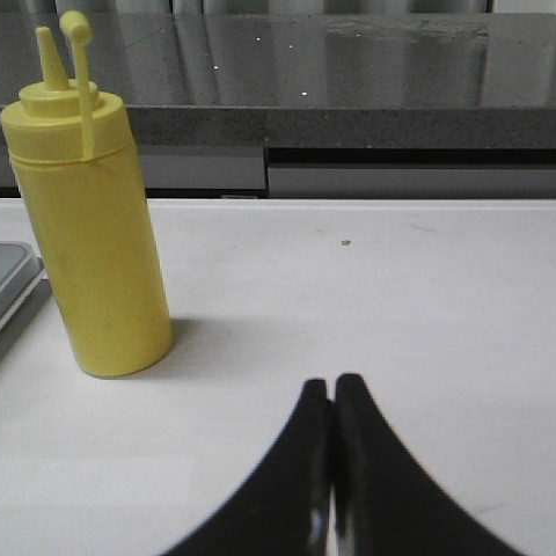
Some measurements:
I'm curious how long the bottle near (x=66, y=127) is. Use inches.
7.8 inches
